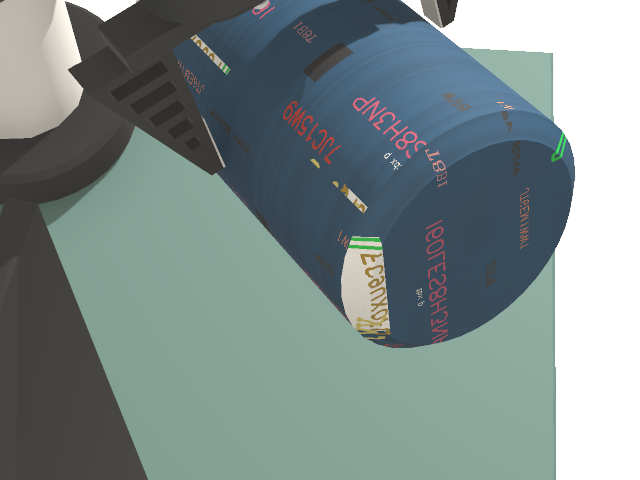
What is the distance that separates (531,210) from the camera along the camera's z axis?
1.301ft

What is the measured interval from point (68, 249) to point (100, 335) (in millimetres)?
62

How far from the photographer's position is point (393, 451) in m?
0.768

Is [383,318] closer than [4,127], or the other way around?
[383,318]

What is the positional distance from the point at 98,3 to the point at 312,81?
1.695 meters

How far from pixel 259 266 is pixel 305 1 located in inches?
16.37

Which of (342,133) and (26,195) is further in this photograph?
(26,195)

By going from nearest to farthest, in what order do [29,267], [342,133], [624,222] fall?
[29,267]
[342,133]
[624,222]

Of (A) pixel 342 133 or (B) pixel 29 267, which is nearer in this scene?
(B) pixel 29 267

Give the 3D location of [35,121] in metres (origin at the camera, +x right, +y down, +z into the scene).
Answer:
(-0.170, -0.071, 0.810)

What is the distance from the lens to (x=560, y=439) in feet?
5.634

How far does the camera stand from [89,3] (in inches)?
79.87

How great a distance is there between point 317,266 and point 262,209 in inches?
1.28

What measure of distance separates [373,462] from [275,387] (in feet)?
0.236

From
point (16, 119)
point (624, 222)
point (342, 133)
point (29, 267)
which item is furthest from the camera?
point (624, 222)

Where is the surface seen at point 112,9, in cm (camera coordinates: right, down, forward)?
(-31.0, -34.5, 202.3)

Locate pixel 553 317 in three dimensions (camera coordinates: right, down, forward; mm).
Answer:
(139, 46, 806)

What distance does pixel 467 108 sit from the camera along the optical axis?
372 mm

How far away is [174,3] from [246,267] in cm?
46.5

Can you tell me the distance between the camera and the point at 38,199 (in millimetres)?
832

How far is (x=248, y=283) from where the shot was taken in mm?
816

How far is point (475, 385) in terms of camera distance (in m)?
0.786

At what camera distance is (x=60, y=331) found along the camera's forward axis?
0.371 m
